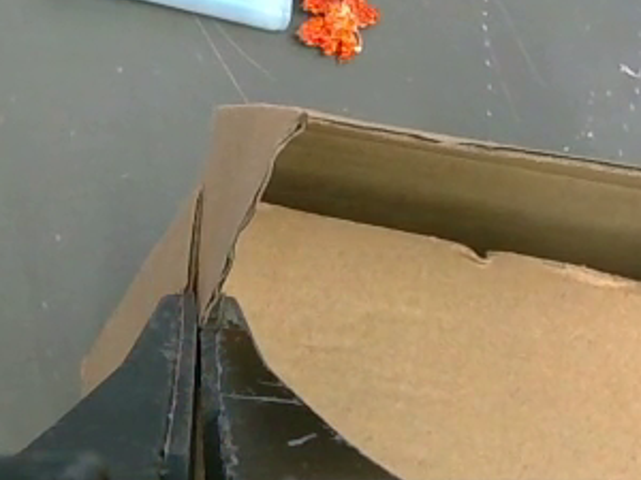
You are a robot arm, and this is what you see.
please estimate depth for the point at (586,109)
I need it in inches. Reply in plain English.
Maybe 17.3 inches.
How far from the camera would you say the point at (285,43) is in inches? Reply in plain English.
It's about 15.2 inches away.
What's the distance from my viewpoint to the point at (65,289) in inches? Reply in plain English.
Depth: 12.6 inches.
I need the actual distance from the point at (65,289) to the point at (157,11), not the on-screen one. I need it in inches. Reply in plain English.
Best guess: 5.3 inches.
